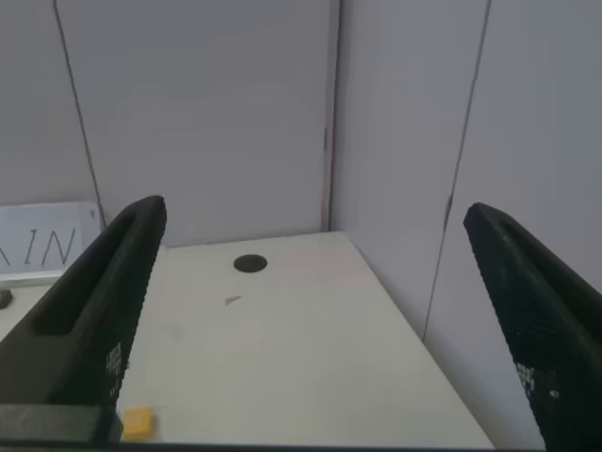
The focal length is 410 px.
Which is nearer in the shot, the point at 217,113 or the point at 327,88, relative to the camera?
the point at 217,113

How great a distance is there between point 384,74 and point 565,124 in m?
0.302

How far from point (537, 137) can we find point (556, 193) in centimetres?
5.3

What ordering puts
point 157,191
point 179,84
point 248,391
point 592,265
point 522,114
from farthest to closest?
point 157,191, point 179,84, point 248,391, point 522,114, point 592,265

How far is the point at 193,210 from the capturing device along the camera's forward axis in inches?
28.84

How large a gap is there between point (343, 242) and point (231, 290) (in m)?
0.250

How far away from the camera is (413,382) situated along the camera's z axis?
19.41 inches

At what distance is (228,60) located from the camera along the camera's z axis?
0.641 m

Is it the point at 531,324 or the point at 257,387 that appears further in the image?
the point at 257,387

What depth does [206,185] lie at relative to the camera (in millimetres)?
717

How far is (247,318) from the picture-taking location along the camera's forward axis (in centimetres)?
58.8

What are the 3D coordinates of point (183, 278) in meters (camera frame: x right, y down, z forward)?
(-0.196, 0.086, 0.668)

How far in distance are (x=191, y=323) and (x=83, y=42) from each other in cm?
43.5

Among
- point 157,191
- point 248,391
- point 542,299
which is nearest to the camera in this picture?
point 542,299

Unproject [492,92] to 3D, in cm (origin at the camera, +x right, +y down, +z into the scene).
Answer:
(19.0, -13.3, 41.4)

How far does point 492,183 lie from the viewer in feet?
1.407

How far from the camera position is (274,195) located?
0.765 meters

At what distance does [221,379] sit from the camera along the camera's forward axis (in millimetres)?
486

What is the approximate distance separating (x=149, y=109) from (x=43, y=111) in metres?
0.156

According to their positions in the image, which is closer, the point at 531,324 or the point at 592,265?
the point at 531,324

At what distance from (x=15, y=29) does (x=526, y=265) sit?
69.5 centimetres

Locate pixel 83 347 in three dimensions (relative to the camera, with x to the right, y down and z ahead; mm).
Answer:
(-40, 22, 72)

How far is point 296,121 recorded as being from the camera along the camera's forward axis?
2.349 ft
